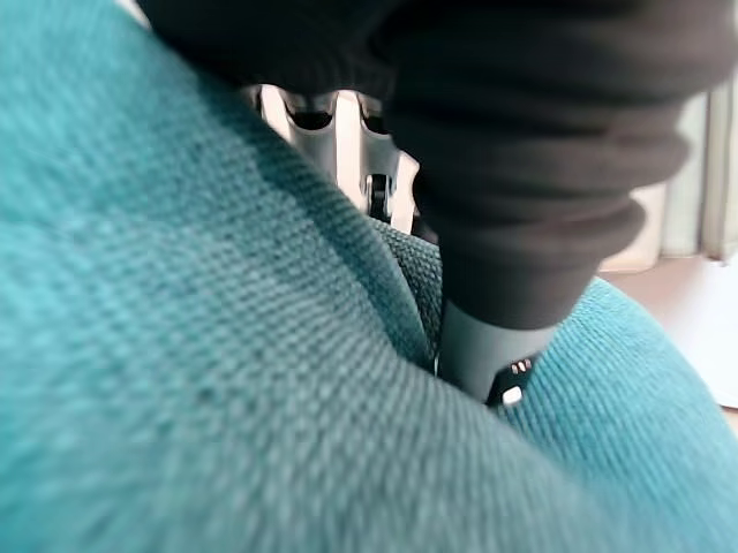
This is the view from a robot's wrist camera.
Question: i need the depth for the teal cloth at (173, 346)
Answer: about 0.054 m

